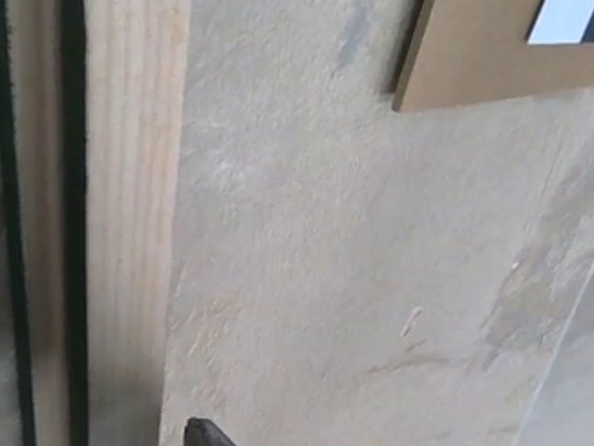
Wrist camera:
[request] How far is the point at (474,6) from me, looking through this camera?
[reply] roughly 15.9 centimetres
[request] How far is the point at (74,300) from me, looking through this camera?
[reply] roughly 12.2 centimetres
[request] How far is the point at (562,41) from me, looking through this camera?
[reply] roughly 18.2 centimetres
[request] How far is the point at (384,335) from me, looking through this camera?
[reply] roughly 21.3 centimetres
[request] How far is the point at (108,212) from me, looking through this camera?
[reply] roughly 10.8 centimetres
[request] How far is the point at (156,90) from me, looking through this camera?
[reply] roughly 10.3 centimetres
